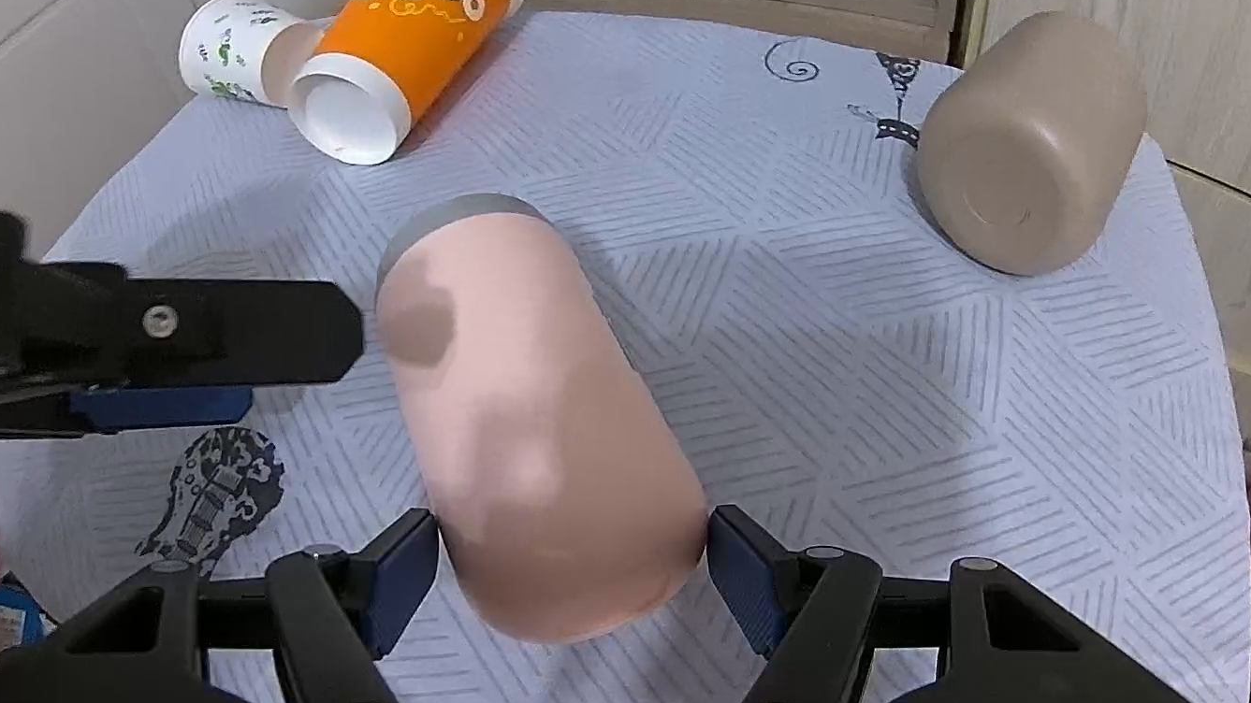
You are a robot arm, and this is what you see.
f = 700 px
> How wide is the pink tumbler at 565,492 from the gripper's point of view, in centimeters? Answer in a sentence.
To grasp the pink tumbler at 565,492, the gripper must open about 4.8 centimeters.
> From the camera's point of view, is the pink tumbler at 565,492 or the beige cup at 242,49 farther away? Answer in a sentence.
Comparing the pink tumbler at 565,492 and the beige cup at 242,49, the more distant object is the beige cup.
